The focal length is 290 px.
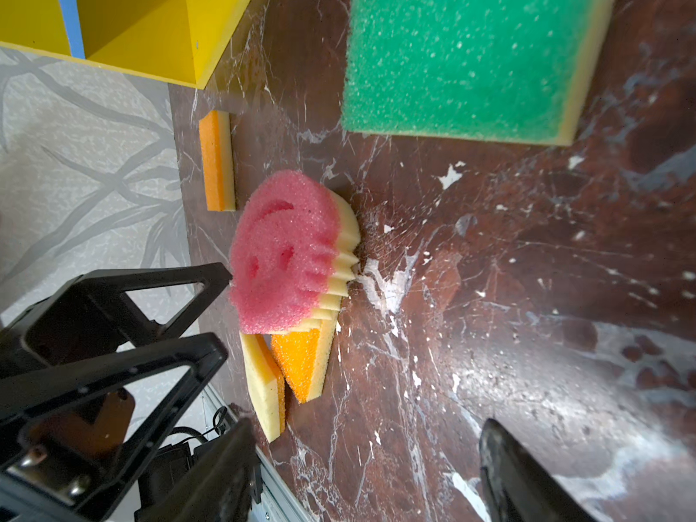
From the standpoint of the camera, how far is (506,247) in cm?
12.5

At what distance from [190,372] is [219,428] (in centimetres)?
52.7

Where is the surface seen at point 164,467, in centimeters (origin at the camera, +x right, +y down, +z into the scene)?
(-26.9, 28.5, 44.7)

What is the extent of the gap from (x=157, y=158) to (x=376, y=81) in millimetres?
748

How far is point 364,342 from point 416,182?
0.369 feet

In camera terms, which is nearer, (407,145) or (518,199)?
(518,199)

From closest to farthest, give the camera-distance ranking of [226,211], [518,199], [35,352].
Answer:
[518,199] → [35,352] → [226,211]

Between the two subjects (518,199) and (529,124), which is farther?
(518,199)

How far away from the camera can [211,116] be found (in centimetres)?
37.7

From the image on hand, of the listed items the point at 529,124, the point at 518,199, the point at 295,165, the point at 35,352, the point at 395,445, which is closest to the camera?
the point at 529,124

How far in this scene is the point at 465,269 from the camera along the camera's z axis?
142 mm

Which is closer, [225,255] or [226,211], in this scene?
[226,211]

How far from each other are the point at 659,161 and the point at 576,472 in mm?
111

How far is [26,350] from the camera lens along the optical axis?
0.451 feet

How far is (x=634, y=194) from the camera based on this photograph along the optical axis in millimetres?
90

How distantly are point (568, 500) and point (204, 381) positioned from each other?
137 mm

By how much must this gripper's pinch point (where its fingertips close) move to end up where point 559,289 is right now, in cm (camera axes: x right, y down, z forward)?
(7.7, -4.1, 1.6)

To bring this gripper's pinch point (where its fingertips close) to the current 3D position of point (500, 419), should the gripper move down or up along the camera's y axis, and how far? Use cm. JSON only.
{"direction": "down", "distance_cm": 1.9}

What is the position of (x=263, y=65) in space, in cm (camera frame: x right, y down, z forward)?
(-8.1, -17.7, 29.2)

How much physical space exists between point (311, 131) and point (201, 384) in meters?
0.18

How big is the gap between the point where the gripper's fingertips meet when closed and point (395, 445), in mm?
127

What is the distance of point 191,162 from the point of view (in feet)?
1.91

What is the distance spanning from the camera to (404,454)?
192 mm

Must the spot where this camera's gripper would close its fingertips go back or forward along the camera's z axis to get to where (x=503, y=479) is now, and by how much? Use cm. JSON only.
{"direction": "back", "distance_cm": 1.8}

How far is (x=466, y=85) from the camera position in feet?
0.37

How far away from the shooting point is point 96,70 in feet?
2.15

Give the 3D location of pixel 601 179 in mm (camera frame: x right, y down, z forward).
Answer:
(88, -26, 97)
